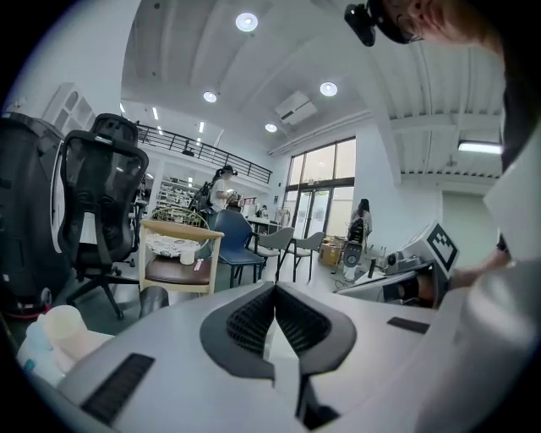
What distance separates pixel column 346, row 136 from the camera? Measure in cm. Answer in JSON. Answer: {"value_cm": 391.8}
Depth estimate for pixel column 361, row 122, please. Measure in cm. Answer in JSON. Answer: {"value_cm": 327.9}
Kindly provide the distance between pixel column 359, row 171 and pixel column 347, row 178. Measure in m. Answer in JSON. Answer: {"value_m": 0.619}
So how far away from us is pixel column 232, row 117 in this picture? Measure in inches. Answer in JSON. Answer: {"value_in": 190.5}
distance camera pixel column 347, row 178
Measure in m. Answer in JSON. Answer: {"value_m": 3.900}
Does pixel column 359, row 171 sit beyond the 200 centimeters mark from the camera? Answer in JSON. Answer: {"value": true}
